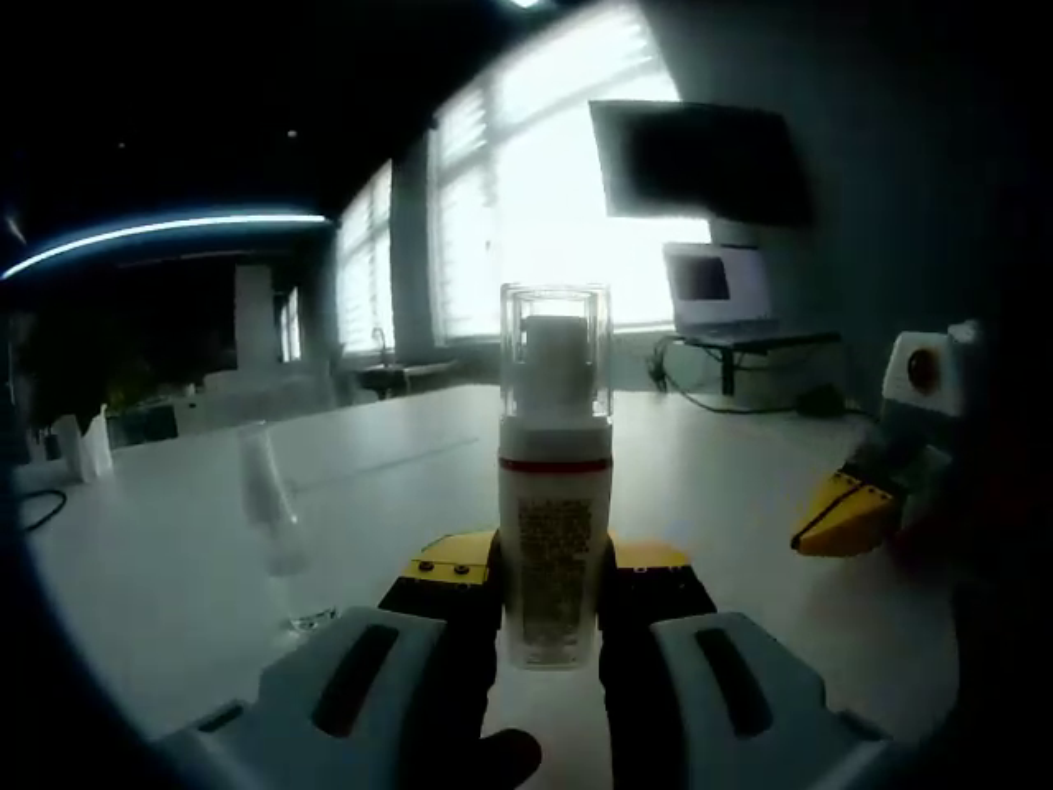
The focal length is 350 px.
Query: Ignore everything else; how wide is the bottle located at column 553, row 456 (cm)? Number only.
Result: 2.7
